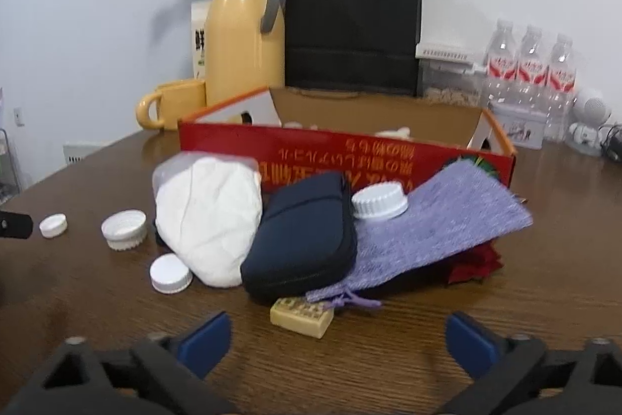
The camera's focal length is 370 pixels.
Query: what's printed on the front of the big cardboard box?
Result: upside-down Japanese text
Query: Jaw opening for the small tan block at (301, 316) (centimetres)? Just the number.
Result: 1.9
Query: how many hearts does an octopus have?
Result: An octopus has three hearts.
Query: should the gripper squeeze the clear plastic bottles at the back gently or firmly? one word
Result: Gently
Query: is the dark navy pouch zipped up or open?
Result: The navy pouch looks closed.
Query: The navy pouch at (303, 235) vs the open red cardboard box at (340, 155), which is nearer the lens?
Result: navy pouch
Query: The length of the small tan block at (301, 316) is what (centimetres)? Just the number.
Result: 3.4
